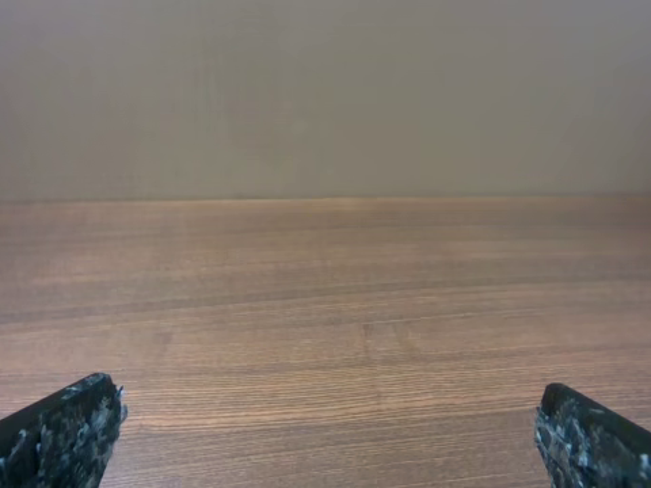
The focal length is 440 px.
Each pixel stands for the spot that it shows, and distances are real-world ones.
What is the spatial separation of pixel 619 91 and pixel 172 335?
0.66 meters

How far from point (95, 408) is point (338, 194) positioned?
56.6 cm

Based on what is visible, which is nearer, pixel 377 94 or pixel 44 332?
pixel 44 332

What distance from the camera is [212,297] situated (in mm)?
419

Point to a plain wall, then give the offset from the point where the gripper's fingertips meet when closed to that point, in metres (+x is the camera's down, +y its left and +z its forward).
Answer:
(334, 95), offset (-0.227, -0.011, 0.477)

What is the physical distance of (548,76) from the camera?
587 mm

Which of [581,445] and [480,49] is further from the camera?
[480,49]

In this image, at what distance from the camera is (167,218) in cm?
56.0

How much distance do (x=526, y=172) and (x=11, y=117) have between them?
701 mm

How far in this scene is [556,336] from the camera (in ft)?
1.25

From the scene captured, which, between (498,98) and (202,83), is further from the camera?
(498,98)

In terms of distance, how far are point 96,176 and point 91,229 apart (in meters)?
0.10

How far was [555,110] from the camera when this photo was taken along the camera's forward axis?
61.1 cm

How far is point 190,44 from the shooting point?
52.7 centimetres

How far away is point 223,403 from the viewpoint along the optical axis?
31.0 cm

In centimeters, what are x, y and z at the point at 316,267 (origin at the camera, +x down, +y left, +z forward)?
(2.5, 0.9, 47.0)

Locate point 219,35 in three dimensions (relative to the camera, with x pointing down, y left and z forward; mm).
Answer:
(-248, 127, 525)

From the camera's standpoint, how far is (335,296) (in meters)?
0.43
